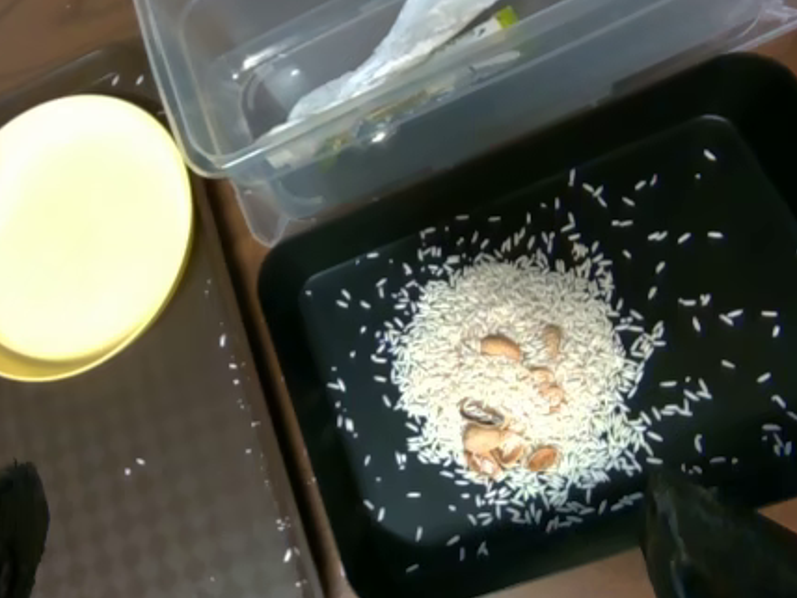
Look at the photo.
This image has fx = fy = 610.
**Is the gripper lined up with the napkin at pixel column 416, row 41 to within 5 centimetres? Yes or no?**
No.

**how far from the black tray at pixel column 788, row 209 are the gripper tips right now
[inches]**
About 12.0 inches straight-line.

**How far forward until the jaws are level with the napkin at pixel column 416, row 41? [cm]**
Roughly 27.5 centimetres ahead of the tips.

